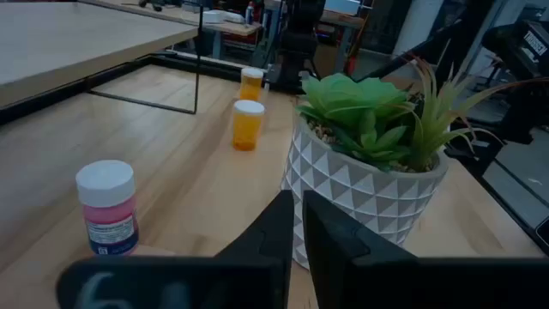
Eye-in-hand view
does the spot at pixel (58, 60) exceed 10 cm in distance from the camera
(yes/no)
yes
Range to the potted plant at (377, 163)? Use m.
Close to 0.194 m.
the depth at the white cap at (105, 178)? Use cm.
Close to 20.5 cm.
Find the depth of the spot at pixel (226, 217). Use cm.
Around 30.1 cm.
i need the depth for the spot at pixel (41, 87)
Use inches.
It's about 6.9 in away.
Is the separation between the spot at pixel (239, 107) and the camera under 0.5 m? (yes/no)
yes
